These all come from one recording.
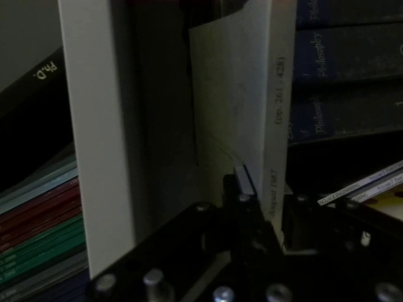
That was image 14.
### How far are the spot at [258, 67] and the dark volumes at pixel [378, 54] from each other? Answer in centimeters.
17.5 cm.

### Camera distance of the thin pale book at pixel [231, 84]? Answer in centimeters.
17.4 cm.

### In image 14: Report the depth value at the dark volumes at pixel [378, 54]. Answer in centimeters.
24.7 cm.

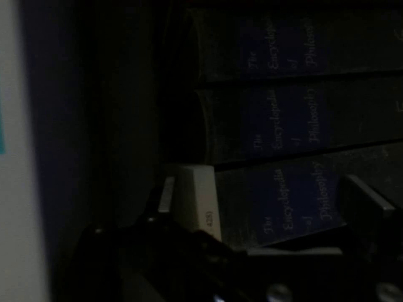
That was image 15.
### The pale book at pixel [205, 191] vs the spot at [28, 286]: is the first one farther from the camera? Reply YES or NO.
YES.

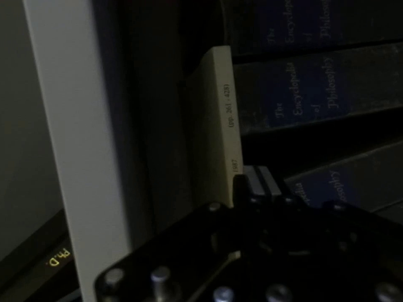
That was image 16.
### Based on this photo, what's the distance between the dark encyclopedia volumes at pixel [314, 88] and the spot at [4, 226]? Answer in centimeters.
40.8 cm.

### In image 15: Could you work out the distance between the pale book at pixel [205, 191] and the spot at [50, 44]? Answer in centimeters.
9.5 cm.

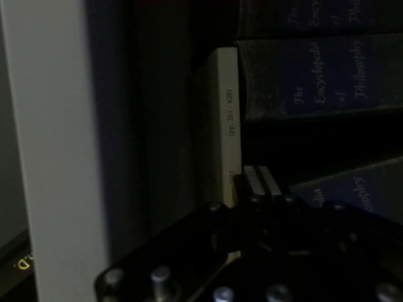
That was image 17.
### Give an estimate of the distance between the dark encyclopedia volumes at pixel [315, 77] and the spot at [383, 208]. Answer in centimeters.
9.9 cm.

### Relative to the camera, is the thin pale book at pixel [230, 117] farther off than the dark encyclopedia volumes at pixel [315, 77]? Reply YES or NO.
NO.

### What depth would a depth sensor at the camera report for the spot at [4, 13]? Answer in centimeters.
8.9 cm.

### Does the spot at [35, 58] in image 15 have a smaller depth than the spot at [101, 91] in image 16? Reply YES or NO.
YES.

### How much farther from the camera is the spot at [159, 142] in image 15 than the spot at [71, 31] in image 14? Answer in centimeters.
24.4 cm.

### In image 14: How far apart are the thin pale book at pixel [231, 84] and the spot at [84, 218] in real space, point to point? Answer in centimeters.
10.7 cm.

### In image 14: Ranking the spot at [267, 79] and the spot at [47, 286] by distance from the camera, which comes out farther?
The spot at [47, 286].

